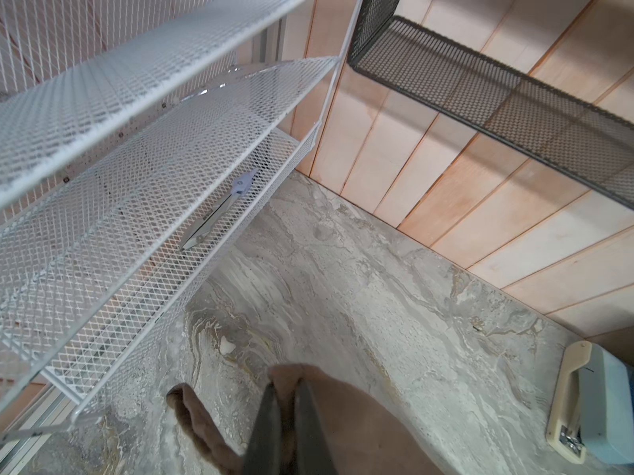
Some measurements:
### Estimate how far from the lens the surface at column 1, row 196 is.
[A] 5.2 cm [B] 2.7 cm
A

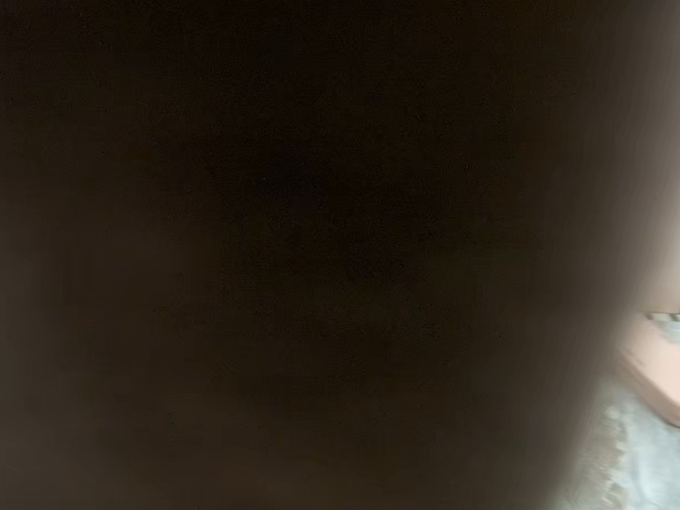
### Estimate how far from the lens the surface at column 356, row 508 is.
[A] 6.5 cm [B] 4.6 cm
A

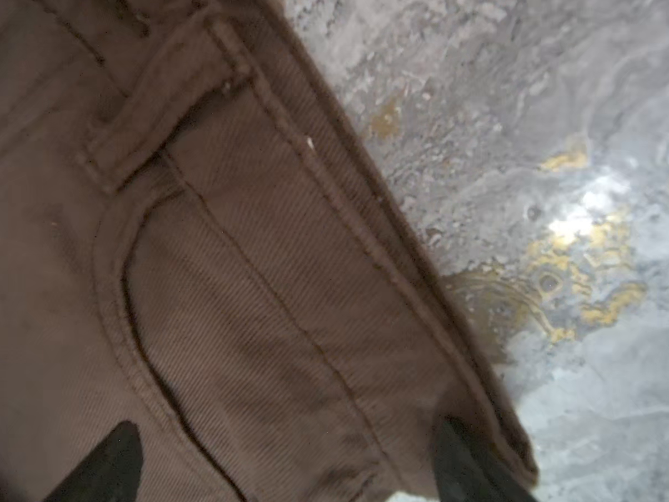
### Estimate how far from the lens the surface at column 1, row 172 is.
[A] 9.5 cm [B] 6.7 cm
A

